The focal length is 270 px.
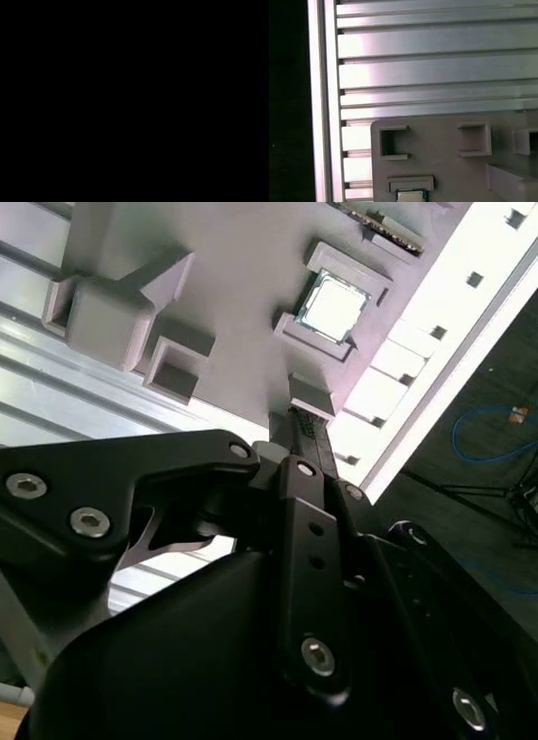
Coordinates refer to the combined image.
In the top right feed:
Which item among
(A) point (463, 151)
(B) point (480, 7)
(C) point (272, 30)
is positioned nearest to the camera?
(A) point (463, 151)

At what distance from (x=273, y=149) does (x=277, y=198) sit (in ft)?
0.721

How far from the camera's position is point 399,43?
0.361 metres

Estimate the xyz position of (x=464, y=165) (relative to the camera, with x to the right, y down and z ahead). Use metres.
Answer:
(0.076, 0.081, 0.327)

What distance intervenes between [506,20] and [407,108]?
0.568 ft

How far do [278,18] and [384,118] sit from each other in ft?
3.813

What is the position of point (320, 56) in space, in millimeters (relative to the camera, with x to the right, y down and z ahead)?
(-108, -57, 365)

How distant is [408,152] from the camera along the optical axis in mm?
336

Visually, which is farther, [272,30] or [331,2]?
[272,30]

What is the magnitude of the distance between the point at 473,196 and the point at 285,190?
111.1 cm

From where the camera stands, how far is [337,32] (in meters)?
0.369

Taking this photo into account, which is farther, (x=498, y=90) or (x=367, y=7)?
(x=367, y=7)

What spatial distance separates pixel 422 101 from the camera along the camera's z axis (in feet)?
1.147

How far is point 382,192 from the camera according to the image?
33.0 centimetres

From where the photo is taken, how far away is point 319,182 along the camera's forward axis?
1.130 feet

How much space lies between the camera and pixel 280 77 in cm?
126.7

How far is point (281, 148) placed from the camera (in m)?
1.227
